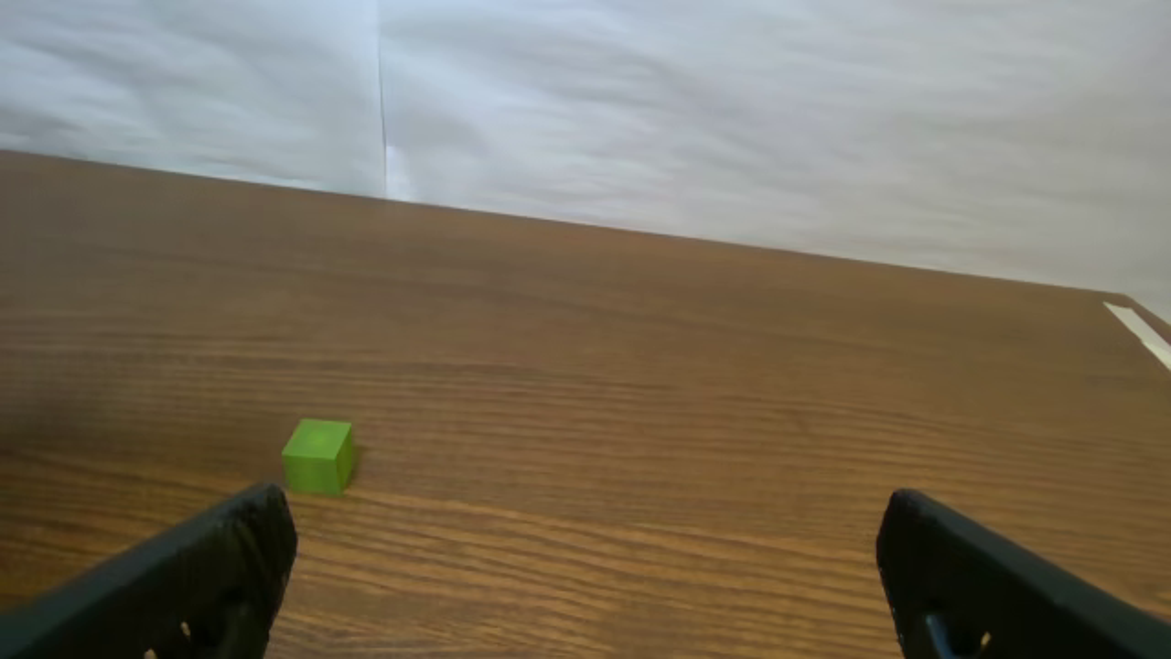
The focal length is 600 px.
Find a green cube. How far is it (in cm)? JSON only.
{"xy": [319, 449], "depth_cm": 30.3}
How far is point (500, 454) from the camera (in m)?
0.342
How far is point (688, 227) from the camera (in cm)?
63.6
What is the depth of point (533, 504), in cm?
31.4
